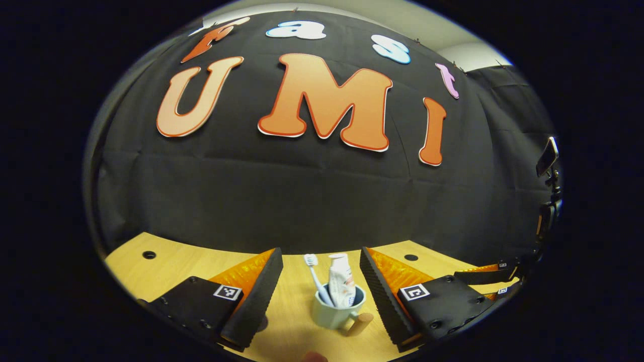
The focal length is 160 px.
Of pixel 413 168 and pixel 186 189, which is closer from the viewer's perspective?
pixel 186 189

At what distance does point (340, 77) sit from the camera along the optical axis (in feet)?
1.343

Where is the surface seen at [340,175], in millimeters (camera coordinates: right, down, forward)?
(54, -31, 479)

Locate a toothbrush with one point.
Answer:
(315, 277)

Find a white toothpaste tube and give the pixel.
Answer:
(342, 285)

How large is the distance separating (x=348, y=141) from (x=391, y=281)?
17.14 inches

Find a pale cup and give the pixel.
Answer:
[336,314]

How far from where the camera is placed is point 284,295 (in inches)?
11.61

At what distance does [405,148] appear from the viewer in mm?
533

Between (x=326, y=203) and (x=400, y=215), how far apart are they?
33.8 centimetres

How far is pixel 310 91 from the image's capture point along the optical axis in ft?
1.291

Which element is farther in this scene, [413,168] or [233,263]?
[413,168]

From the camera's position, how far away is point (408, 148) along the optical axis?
53.7 cm

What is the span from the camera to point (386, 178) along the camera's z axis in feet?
1.747

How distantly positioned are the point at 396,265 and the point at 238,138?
0.442m

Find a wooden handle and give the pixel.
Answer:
[361, 324]

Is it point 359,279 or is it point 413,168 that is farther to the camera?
point 413,168

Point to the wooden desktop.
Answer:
(171, 269)

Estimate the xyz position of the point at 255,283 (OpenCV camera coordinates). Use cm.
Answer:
(-4.4, 7.4, 8.0)

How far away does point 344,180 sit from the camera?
486 millimetres

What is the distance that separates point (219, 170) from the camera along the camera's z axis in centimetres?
37.0

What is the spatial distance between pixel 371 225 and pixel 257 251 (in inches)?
16.17
